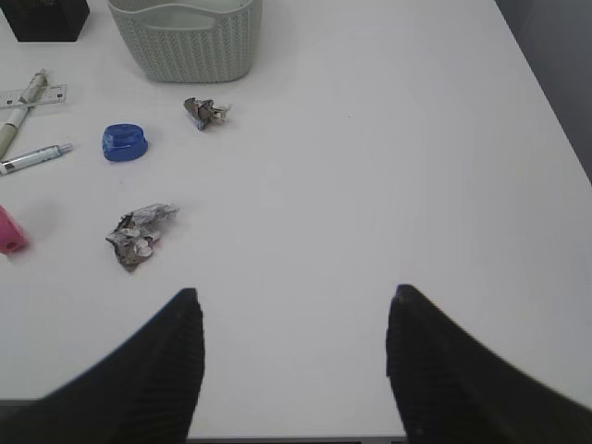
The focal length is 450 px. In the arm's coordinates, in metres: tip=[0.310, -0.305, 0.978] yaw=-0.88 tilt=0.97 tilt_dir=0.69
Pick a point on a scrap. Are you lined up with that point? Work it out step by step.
Scrap: pixel (140, 237)
Where the gripper would land if lowered straight down: (284, 410)
Gap right in the picture ≈ -0.121 m
Gap up in the picture ≈ 0.135 m
Picture right, in the arm's axes = (cos(yaw), sin(yaw)) = (cos(-0.88), sin(-0.88)) = (0.637, -0.771)
Picture up, in the arm's axes = (-sin(yaw), cos(yaw)) = (0.771, 0.637)
Move = gap right · picture right + gap up · picture up = -0.121 · (0.637, -0.771) + 0.135 · (0.771, 0.637) = (0.027, 0.179) m
New position = tip + move = (0.310, -0.305) + (0.027, 0.179) = (0.337, -0.126) m
Length of the move = √(0.027² + 0.179²) = 0.181 m
Lined up (within 0.02 m)? 0.181 ≥ 0.02, so no
